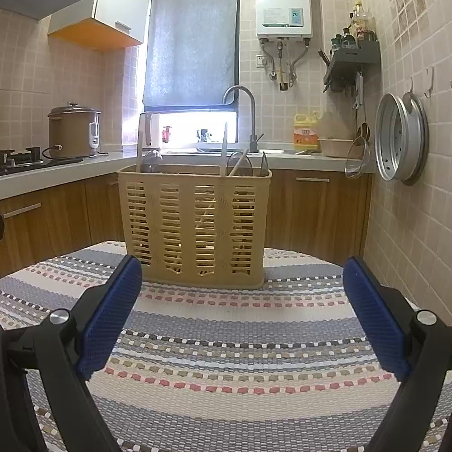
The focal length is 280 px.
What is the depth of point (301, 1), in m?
1.414
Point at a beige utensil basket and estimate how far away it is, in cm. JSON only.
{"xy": [194, 225], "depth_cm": 32.1}
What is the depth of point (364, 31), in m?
0.957
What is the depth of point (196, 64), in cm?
173.7
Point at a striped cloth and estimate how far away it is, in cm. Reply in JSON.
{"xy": [264, 384], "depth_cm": 19.0}
